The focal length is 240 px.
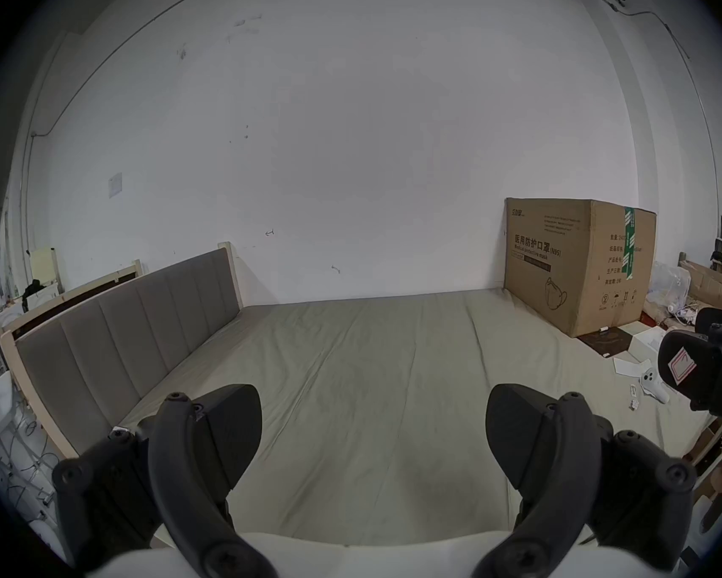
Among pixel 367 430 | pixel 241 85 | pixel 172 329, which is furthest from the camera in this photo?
pixel 241 85

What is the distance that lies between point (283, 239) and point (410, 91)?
3.303 ft

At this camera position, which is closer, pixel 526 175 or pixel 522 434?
pixel 522 434

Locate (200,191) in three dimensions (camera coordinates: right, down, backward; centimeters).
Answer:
(-93.3, -55.0, -111.9)

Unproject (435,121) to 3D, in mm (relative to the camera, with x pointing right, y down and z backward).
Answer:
(363, -829, -964)

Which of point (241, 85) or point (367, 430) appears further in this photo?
point (241, 85)

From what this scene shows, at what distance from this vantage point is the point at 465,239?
1150mm

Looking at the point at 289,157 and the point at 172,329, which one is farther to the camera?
the point at 289,157

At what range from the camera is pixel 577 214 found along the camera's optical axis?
57.4 centimetres

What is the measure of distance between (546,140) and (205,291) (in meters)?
1.966

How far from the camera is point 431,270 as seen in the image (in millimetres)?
1211

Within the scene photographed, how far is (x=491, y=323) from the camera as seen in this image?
842mm

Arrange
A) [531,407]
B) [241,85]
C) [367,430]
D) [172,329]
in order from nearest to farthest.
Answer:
1. [531,407]
2. [367,430]
3. [172,329]
4. [241,85]

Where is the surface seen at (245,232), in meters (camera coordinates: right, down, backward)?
(-0.628, -0.298, -1.189)

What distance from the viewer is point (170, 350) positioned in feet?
2.332

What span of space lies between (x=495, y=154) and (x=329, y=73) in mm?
966

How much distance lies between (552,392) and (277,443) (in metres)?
0.670

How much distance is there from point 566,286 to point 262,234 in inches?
55.48

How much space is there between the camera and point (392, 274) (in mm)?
1226

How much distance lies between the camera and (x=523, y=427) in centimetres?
6.4

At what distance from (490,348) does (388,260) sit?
26.62 inches

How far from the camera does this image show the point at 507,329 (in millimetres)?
786

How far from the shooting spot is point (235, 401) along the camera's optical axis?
0.266 feet
